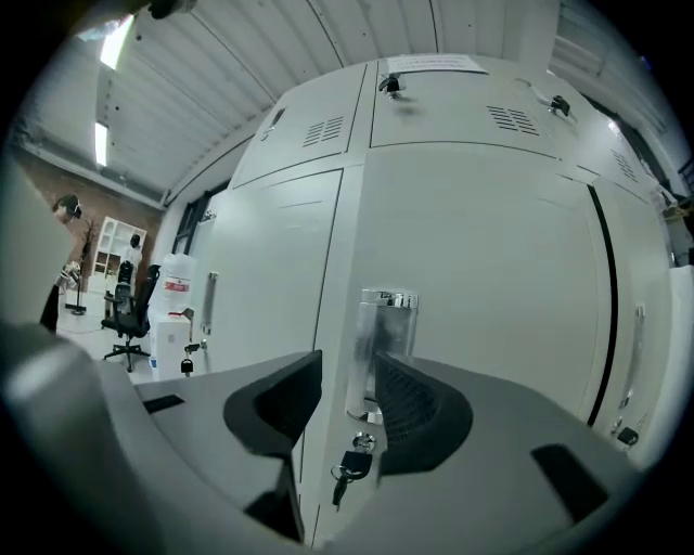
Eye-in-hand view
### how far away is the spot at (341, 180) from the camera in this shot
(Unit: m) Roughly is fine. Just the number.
0.18

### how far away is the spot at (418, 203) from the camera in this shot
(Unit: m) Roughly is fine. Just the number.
0.14

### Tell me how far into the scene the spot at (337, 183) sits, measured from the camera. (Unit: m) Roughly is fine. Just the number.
0.18

